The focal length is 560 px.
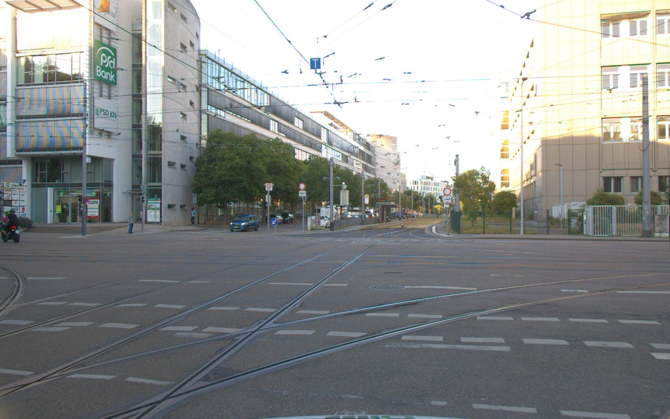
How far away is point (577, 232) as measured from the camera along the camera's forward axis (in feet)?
132

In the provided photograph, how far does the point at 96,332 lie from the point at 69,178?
56.7m

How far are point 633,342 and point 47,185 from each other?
205 feet

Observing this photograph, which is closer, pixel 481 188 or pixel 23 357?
pixel 23 357

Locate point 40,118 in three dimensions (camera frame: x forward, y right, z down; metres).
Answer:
(56.93, -30.33, -8.48)

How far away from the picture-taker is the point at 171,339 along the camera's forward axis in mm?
7163

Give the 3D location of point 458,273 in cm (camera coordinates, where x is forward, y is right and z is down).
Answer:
(1537, 322, 175)

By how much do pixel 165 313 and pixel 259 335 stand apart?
2.28 meters

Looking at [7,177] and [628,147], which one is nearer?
[628,147]

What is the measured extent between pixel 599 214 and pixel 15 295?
115 ft

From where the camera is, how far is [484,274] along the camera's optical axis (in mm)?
15052

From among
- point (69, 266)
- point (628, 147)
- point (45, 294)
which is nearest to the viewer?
point (45, 294)

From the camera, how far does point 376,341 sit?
23.3 feet

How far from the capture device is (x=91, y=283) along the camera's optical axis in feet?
42.6

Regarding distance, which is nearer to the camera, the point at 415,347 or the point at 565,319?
the point at 415,347

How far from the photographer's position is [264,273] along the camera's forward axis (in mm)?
15210

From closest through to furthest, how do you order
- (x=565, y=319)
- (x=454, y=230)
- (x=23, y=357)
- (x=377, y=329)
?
(x=23, y=357), (x=377, y=329), (x=565, y=319), (x=454, y=230)

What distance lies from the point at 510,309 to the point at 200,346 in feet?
17.2

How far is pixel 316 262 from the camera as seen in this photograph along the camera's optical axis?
764 inches

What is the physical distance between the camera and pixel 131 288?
40.6ft

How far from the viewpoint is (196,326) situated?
26.0 feet

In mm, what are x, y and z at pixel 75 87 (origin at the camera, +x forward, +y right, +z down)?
(55610, -26119, -11166)

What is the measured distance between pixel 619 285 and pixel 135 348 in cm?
1049
